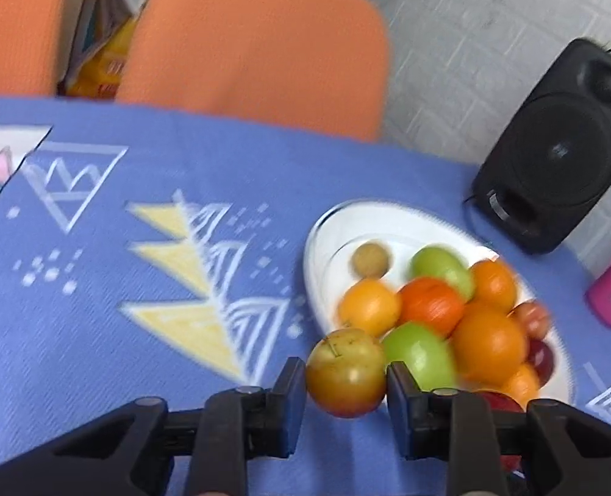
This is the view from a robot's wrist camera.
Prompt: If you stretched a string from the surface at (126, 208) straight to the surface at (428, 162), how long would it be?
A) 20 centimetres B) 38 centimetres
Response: B

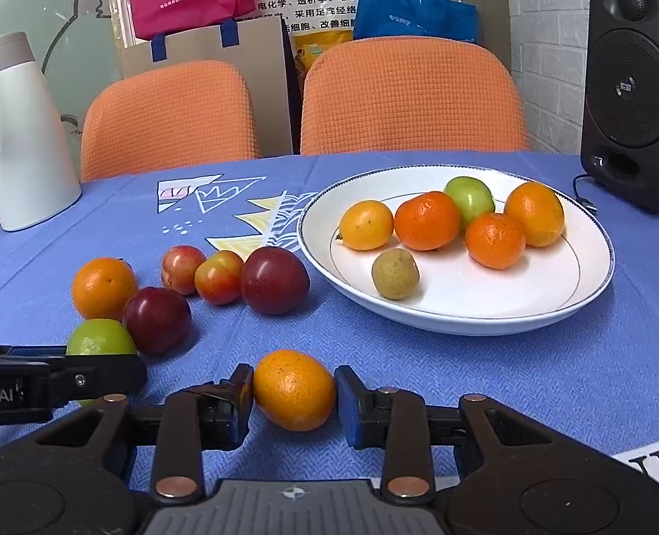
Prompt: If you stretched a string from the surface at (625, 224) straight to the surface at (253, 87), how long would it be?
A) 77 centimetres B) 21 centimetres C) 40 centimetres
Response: A

